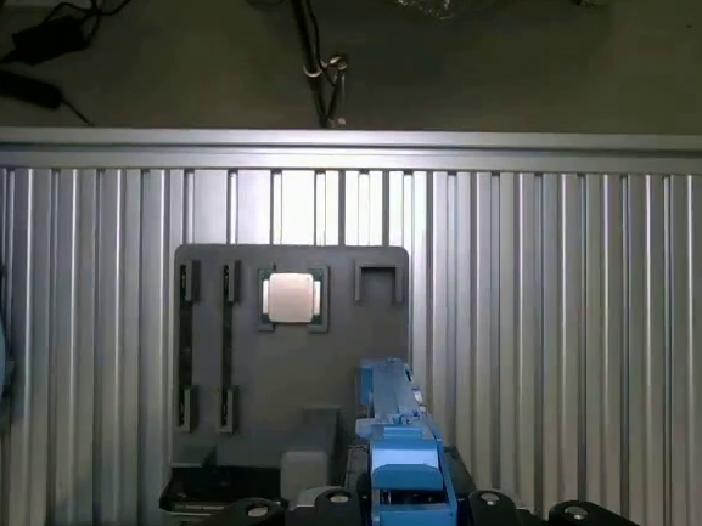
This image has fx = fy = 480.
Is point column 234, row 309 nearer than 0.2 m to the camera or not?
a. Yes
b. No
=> b
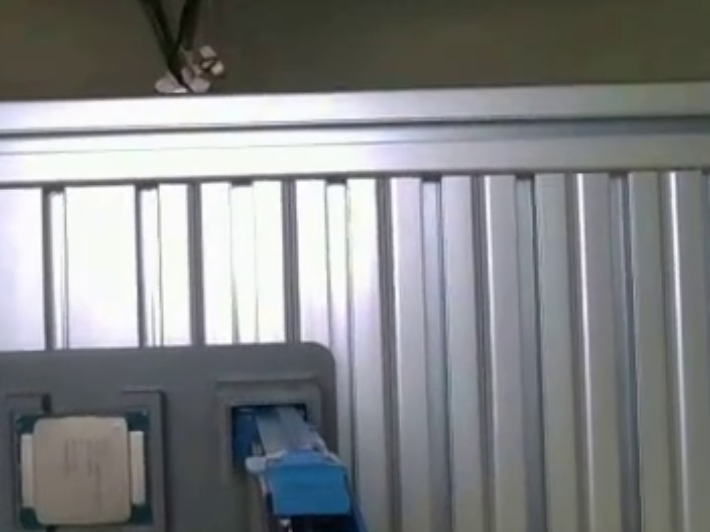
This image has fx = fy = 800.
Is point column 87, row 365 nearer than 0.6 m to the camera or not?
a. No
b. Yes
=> b
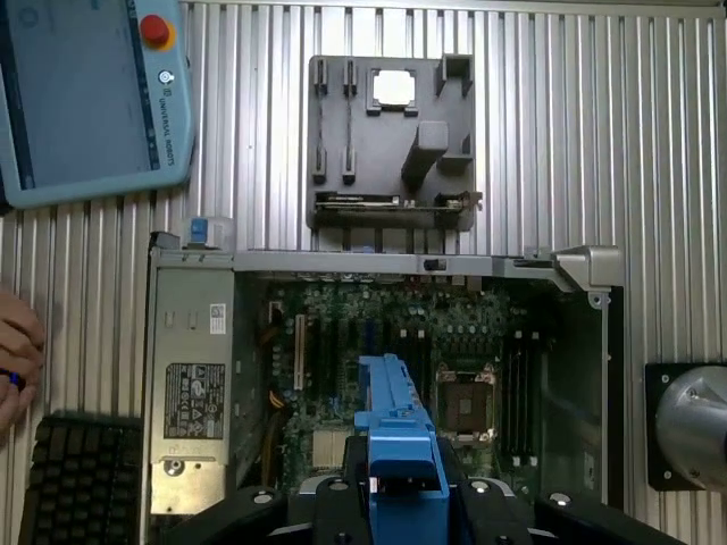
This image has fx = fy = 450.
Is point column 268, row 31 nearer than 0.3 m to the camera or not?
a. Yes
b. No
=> b
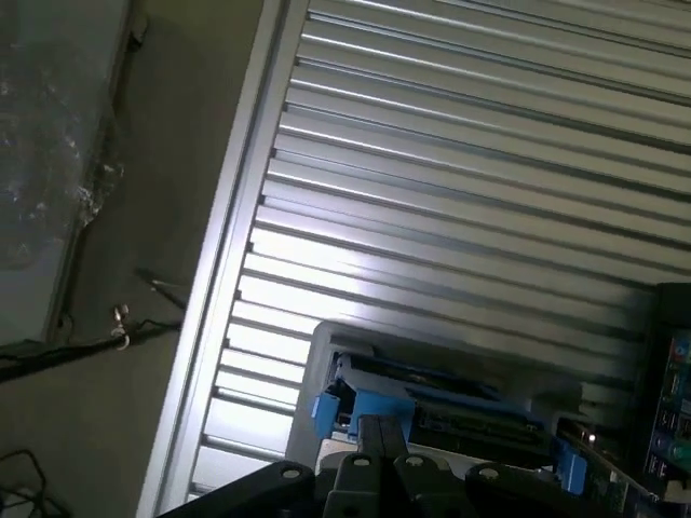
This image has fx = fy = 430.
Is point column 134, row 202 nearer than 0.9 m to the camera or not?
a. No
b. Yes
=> a
